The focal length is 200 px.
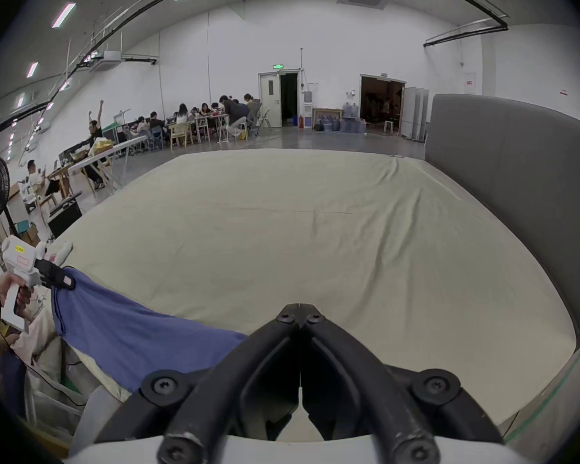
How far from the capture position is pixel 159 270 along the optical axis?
15.50 inches

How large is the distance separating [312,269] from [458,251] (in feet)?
1.31

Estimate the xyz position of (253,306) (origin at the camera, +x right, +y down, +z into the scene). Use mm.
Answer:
(-65, 132, 329)

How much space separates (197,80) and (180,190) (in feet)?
25.20

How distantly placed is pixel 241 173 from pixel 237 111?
13.938 ft

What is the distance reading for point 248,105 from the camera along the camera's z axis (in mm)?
4422

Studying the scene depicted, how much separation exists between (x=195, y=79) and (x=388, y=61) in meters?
6.98

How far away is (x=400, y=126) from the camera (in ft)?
18.08

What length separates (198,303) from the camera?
330 mm

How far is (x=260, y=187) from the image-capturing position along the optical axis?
0.74 meters

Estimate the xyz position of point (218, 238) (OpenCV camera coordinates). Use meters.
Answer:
(-0.187, 0.017, 0.490)

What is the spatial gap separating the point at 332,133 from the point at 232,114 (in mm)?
2896

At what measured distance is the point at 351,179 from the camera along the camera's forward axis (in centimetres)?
78.9

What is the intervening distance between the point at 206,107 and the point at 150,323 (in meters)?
6.79

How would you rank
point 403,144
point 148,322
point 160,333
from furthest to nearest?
point 403,144 → point 148,322 → point 160,333

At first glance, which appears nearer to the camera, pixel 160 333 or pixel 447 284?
pixel 160 333

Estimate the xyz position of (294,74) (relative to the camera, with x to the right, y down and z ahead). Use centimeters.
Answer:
(11.3, -530.4, 521.8)

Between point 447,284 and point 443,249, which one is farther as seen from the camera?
point 443,249

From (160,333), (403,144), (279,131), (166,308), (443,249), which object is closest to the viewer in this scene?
(160,333)

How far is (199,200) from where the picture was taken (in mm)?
678

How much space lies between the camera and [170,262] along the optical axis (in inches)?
16.46

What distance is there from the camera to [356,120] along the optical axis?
5163 millimetres

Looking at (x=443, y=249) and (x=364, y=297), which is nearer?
(x=364, y=297)
